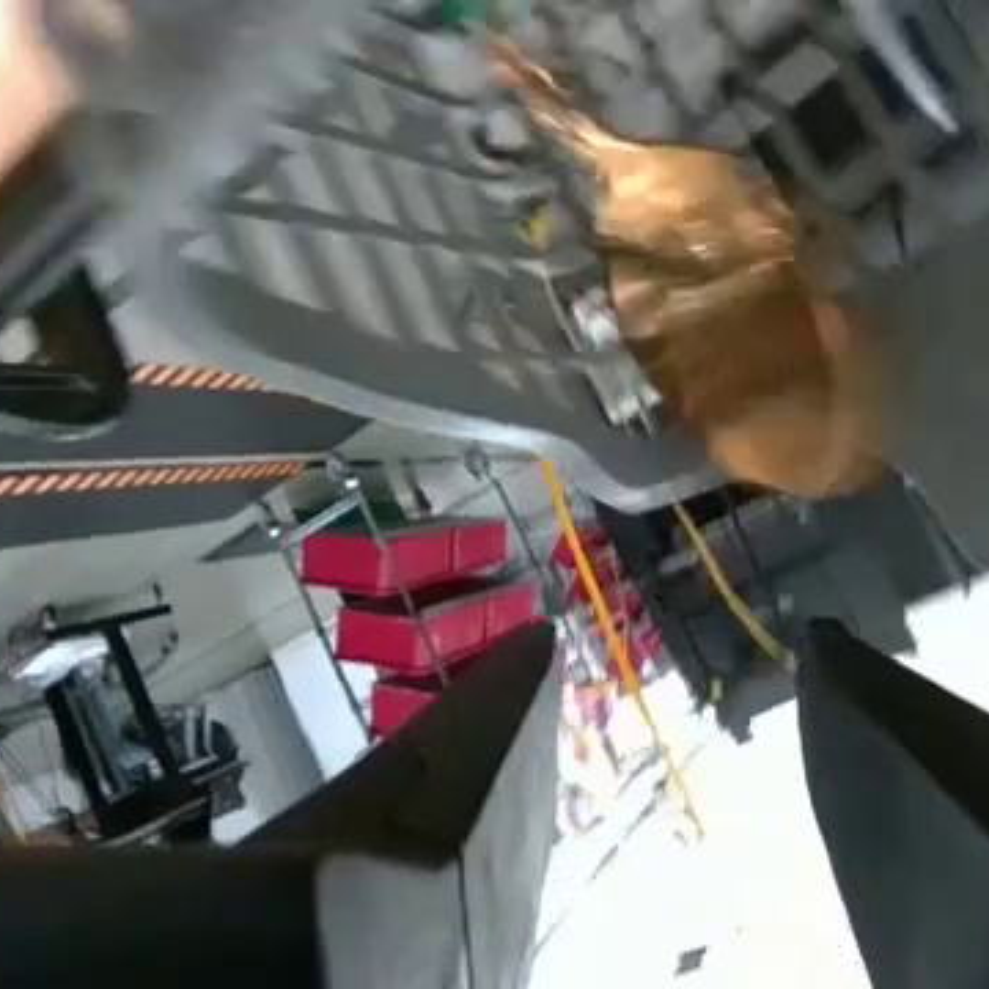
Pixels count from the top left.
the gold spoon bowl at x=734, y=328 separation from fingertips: 7cm
